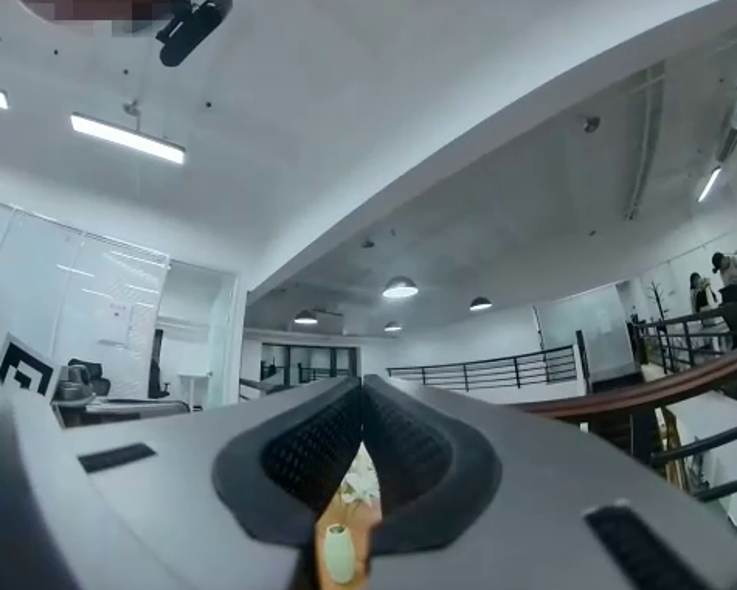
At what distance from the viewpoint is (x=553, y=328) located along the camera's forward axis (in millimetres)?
5888

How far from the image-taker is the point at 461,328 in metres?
7.705

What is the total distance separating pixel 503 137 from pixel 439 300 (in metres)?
6.916

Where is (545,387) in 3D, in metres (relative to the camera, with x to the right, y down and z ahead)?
(5.015, 2.758, 5.738)

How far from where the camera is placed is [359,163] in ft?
5.334

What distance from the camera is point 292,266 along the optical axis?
2384 millimetres

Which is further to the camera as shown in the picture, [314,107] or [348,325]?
[348,325]

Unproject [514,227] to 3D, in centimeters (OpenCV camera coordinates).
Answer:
(313.3, -136.6, 443.3)

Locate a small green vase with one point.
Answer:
(339, 551)

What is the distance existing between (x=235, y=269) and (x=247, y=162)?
151.2 centimetres

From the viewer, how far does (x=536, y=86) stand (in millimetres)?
672

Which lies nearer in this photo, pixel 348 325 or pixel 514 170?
pixel 514 170

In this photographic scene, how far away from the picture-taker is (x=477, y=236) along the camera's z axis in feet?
15.597

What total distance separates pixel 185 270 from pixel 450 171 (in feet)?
11.184

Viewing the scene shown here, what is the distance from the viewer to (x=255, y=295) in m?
3.236

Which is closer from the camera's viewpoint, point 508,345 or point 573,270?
point 573,270

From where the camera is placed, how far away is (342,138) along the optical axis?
1942 mm

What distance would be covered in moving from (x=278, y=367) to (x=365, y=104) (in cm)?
730.7
